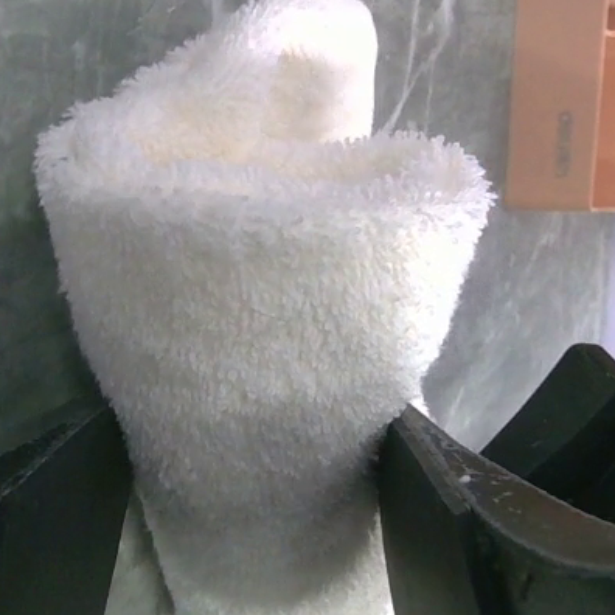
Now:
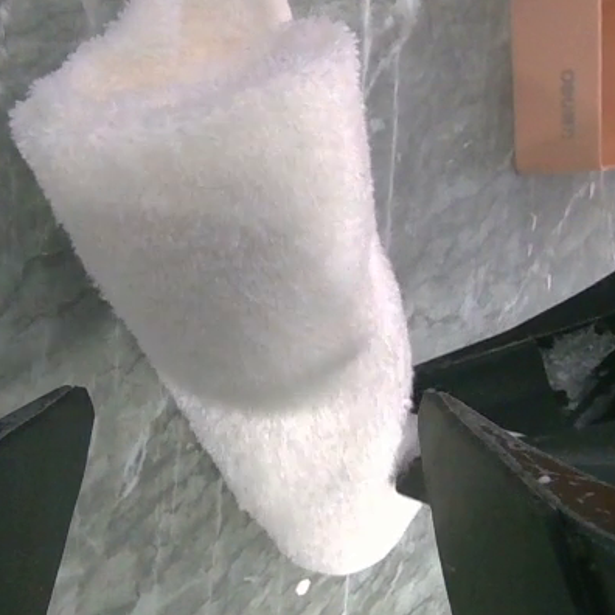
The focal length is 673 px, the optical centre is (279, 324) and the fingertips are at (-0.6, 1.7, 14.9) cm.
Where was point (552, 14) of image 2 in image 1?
[555, 57]
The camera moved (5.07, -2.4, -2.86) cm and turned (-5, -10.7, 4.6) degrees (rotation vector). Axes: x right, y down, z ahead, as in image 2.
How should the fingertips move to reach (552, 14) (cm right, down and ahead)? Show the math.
Same point in image 1: (555, 57)
Lens distortion: small
Corrected for the turn = (555, 57) rotated by (5, 10.7, -4.6) degrees = (703, -76)
Shift in x = 703 - 552 = 151 px
Pixels from centre = 703 - 279 = 424 px
Depth = (focal length * move right - pixels from centre * move ahead) / shift = (673 * 5.07 - 424 * (-2.86)) / 151 = (3412.11 - (-1212.64)) / 151 = 4624.75 / 151 = 30.6 cm
Right of the camera ~ 12.6 cm
Down from the camera ~ -14.2 cm
From the fingertips = (right, down, depth) - fingertips = (12.6, -14.2, 30.6) - (-0.6, 1.7, 14.9) = (13.2, -15.9, 15.7) cm
Would closing now pinch that exact spot? no
